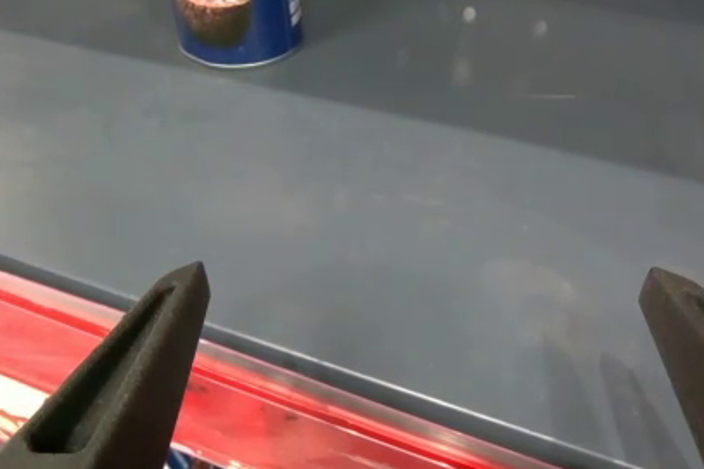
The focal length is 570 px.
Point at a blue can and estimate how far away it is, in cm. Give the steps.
Location: (239, 26)
Edges: (177, 28), (300, 28)
Size in pixels = 300 - 177 = 123 px
Real size: about 5.7 cm
Depth = focal length * real size / size in pixels = 570 * 5.7 / 123 = 26.4 cm
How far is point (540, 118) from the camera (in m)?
0.242
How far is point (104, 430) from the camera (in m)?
0.076
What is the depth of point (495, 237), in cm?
19.7
